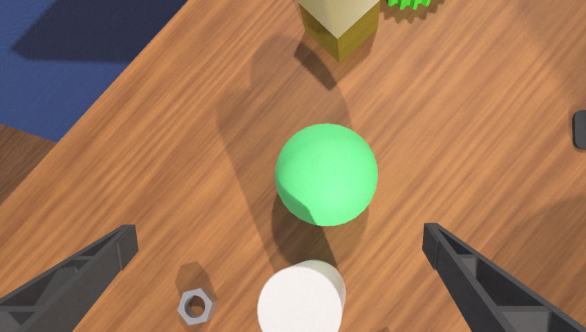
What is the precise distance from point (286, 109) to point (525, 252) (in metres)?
0.165

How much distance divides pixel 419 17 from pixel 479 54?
0.045 meters

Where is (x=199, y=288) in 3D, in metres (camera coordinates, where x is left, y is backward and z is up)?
(0.058, -0.259, -0.076)

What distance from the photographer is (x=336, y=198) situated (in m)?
0.205

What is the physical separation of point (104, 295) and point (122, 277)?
0.017 m

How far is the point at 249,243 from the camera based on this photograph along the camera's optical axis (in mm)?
259

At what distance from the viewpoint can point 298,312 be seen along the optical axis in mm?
180

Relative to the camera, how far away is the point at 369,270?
9.66 inches

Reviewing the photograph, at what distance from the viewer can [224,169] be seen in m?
0.270

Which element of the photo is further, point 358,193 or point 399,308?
point 399,308

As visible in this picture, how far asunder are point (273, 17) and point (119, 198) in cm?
16.1

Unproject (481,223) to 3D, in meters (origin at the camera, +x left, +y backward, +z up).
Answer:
(-0.109, -0.241, -0.034)

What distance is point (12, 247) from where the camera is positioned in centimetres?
28.3

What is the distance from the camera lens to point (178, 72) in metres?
0.288

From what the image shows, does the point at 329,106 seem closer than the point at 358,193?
No

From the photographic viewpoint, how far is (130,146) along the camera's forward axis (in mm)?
283

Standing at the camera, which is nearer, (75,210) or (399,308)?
(399,308)
